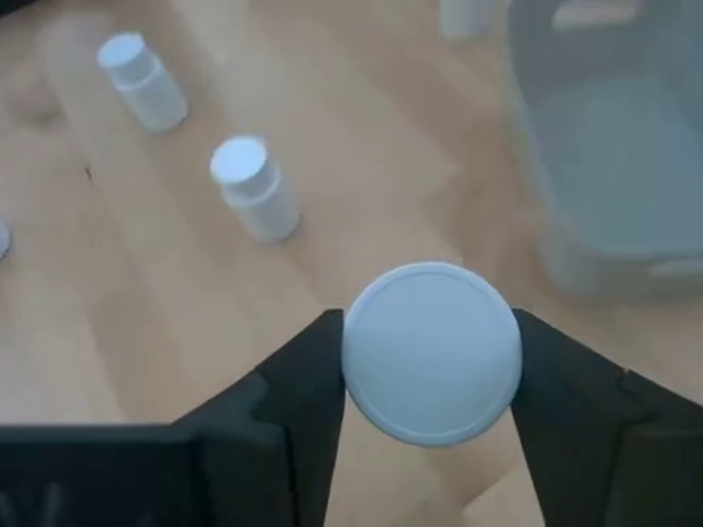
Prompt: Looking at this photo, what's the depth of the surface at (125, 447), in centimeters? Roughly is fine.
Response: 4 centimeters

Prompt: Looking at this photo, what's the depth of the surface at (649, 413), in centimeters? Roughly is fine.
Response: 6 centimeters

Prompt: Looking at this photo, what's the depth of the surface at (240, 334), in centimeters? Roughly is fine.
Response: 31 centimeters

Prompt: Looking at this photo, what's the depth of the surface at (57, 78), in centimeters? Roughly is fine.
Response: 48 centimeters

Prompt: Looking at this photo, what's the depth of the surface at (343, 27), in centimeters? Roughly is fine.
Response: 44 centimeters

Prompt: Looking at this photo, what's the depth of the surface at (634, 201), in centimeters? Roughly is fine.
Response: 31 centimeters

